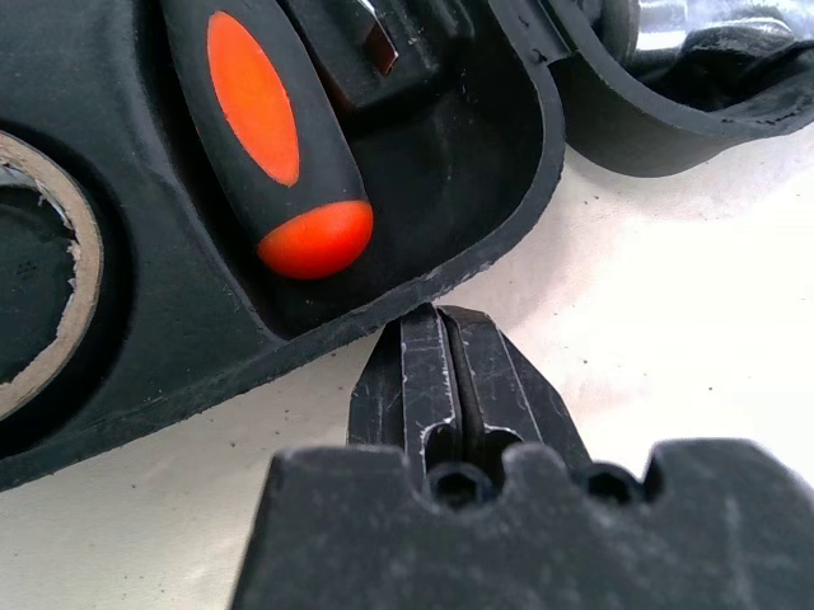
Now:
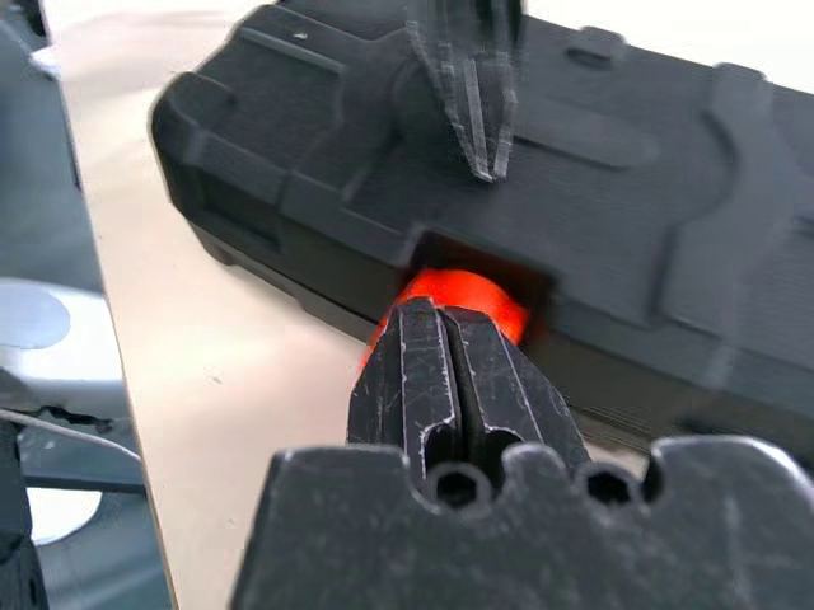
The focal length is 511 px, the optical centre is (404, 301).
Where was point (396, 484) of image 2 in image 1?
on the gripper
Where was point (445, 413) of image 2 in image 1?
on the gripper
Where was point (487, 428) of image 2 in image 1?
on the gripper
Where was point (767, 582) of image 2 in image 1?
on the gripper
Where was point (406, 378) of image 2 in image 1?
on the gripper
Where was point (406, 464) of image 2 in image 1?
on the gripper
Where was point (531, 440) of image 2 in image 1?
on the gripper
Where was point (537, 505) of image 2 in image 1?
on the gripper
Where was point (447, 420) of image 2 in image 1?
on the gripper
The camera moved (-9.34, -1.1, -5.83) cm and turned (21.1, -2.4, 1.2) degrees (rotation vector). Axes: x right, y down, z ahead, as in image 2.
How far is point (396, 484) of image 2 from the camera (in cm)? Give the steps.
Same point in image 1: it moves with the camera, so can't triangulate
Depth ≈ 4.9 cm
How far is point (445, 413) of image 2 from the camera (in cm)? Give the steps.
Same point in image 1: it moves with the camera, so can't triangulate
Depth ≈ 6.3 cm
